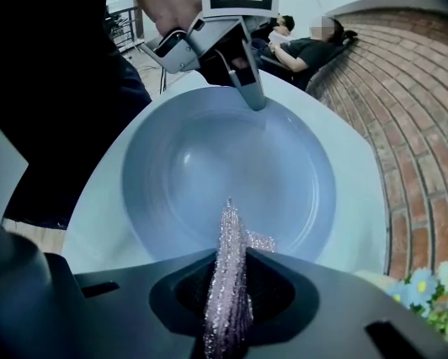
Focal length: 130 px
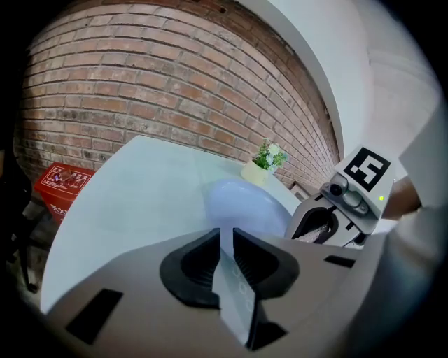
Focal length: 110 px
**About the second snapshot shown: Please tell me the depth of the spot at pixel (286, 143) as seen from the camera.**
It's 640 mm away.

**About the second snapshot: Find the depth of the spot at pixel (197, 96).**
The camera is 338 mm from the spot at pixel (197, 96).

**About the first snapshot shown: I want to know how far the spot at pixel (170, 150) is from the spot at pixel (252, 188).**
It's about 112 mm.

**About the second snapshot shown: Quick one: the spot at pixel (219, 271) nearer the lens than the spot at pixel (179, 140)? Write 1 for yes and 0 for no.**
1

